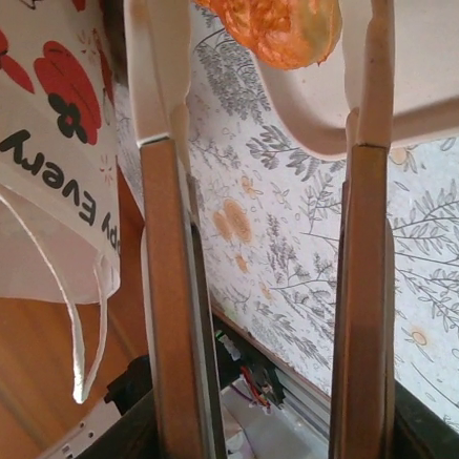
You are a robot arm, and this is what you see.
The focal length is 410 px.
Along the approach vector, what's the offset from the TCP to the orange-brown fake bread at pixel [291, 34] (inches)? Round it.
It's 4 inches.
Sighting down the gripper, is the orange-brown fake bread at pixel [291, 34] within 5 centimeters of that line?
Nope
